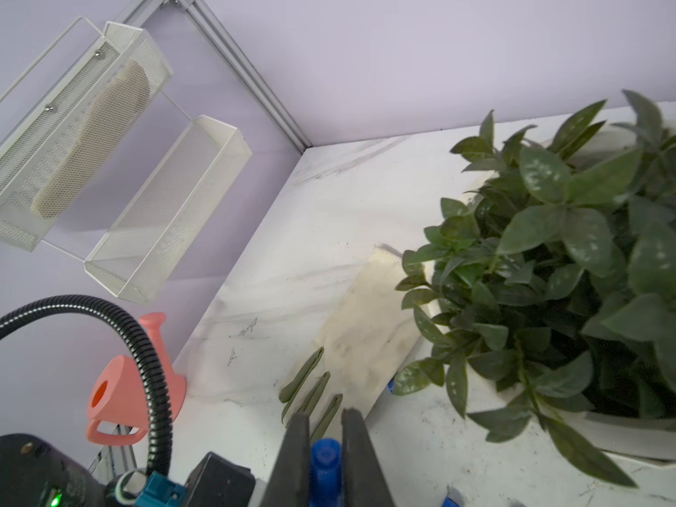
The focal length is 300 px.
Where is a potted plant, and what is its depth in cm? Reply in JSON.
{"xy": [574, 277], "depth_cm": 12.7}
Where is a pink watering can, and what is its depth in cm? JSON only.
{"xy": [117, 398], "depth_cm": 46.6}
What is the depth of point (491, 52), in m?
0.37
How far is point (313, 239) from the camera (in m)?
0.54
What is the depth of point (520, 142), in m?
0.14
